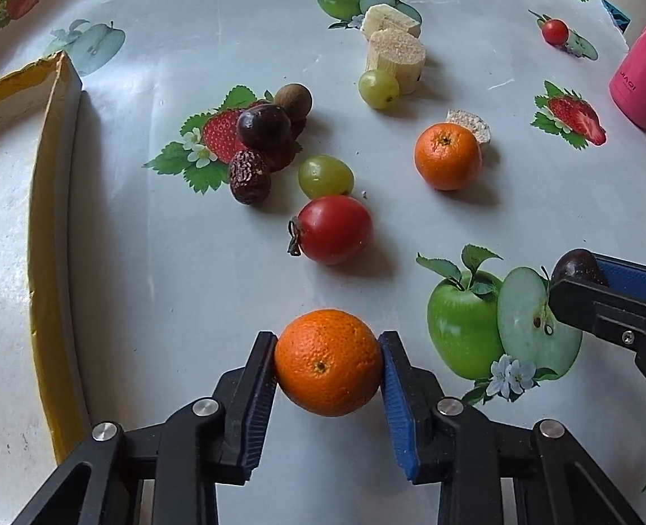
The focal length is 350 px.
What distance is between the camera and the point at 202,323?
14.5cm

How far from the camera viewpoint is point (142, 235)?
15.8 cm

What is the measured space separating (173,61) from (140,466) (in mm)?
243

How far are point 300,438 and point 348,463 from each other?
2.2cm

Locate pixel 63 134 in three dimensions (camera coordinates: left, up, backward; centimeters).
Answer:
(15.3, 7.4, -15.2)

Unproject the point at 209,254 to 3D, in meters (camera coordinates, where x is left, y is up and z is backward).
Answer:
(0.053, 0.004, -0.157)

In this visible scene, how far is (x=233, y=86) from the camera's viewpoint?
197mm

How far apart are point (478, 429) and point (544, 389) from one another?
0.10 meters

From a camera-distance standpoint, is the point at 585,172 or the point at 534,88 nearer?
the point at 585,172

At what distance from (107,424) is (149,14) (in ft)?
0.98

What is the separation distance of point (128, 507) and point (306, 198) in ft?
0.49

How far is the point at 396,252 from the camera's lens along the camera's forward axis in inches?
6.37

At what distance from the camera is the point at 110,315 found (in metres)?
0.14

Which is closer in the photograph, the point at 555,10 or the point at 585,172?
the point at 585,172

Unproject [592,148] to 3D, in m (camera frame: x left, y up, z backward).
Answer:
(-0.207, 0.086, -0.197)

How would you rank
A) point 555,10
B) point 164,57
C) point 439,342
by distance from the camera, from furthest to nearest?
point 555,10, point 164,57, point 439,342

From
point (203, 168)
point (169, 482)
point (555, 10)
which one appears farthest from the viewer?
point (555, 10)

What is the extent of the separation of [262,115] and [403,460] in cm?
15.9

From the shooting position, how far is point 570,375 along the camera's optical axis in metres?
0.14

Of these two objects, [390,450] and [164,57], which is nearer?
[390,450]

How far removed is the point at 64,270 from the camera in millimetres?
137

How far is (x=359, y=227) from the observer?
0.469 ft

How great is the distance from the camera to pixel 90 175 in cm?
16.8
